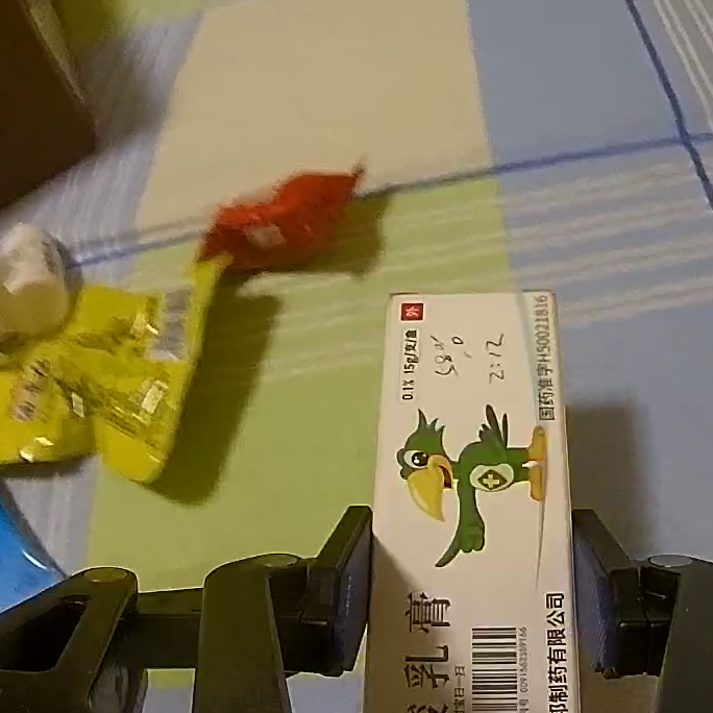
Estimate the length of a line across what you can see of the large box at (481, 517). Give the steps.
Actual size ≈ 3.4 cm
Edges: (373, 517), (569, 517)
Size in pixels = 569 - 373 = 196 px
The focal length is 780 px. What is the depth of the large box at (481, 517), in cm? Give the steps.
Distance from the camera = focal length * actual size / size in pixels = 780 * 3.4 / 196 = 13.5 cm
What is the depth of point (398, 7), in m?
0.357
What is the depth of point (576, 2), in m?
0.340
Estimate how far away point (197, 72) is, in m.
0.354
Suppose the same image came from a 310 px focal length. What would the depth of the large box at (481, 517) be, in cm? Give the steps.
Distance from the camera = focal length * actual size / size in pixels = 310 * 3.4 / 196 = 5.4 cm
